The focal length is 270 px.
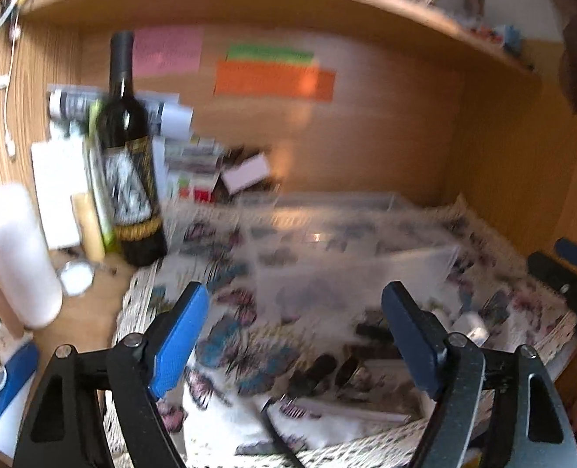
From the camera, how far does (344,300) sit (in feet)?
0.920

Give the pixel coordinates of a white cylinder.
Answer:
[16,256]

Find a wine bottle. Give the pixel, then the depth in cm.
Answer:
(130, 160), 24.2 cm

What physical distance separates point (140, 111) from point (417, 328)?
30.7 centimetres

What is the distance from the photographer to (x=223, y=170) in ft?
1.278

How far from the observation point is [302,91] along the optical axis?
1.354ft

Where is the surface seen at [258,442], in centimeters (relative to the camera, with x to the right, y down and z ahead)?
(-2.3, 15.6, 15.4)

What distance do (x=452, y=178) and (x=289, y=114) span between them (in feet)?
1.288

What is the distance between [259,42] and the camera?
0.352 m

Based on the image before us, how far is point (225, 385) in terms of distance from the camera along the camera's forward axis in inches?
7.68

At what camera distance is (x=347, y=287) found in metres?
0.266

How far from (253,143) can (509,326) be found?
48.1 cm

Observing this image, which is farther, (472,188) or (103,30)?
(472,188)

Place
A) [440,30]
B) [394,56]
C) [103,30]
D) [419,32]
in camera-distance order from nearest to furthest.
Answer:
[440,30], [419,32], [103,30], [394,56]

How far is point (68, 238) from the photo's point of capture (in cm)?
28.8

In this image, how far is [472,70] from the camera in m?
0.357

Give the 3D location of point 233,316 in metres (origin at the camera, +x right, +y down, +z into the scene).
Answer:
(-0.056, 0.085, 0.263)

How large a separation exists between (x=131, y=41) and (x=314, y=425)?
40.0cm

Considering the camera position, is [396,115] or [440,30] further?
[396,115]
